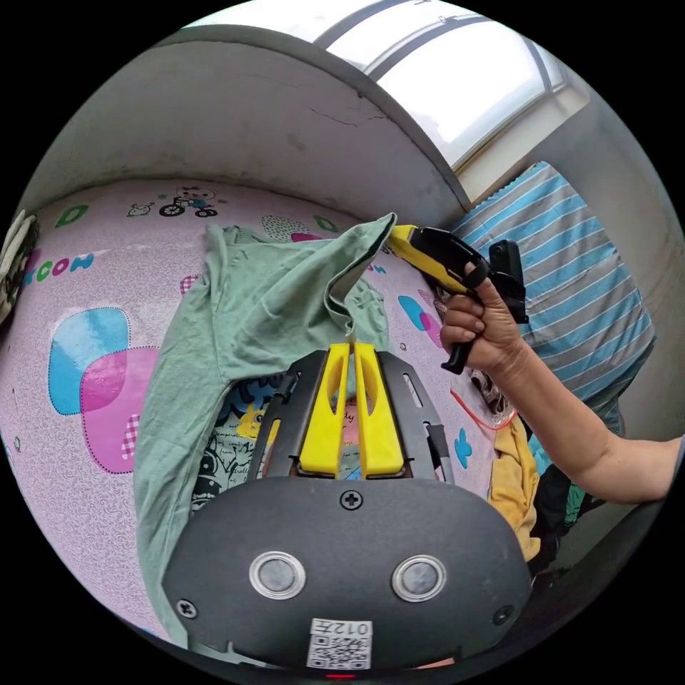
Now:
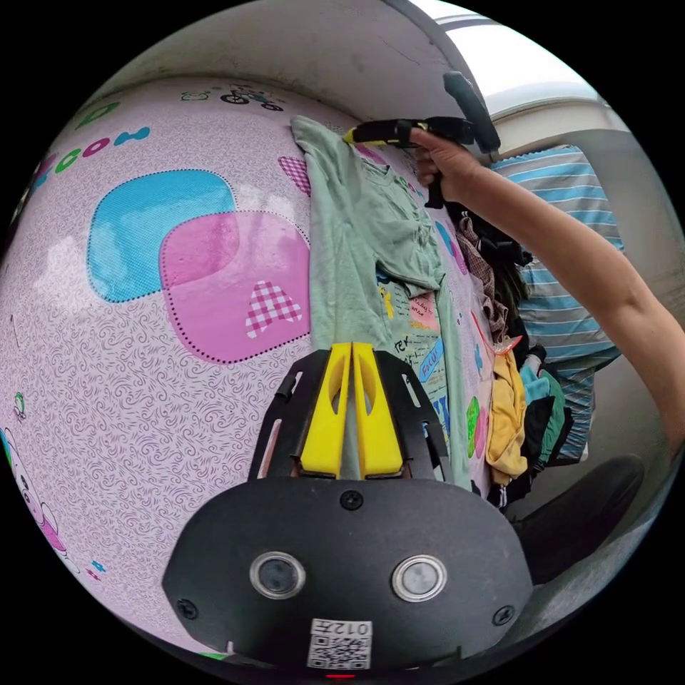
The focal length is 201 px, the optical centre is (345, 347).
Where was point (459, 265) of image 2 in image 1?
[432, 338]
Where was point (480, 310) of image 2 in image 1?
[468, 383]
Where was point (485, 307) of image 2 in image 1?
[474, 379]
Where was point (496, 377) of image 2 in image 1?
[499, 454]
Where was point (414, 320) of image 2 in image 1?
hidden
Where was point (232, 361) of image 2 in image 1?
[113, 472]
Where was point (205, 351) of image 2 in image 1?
[99, 460]
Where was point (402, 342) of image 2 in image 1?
hidden
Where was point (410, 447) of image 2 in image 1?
on the gripper
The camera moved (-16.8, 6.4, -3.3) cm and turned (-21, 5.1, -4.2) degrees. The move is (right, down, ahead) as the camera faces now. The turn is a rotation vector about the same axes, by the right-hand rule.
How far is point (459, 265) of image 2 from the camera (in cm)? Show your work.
In image 1: (432, 338)
Lens distortion: too large to triangulate
Depth by eye ≈ 60.7 cm
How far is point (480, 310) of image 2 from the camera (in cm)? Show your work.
In image 1: (468, 383)
Lens distortion: too large to triangulate
Depth by eye ≈ 65.5 cm
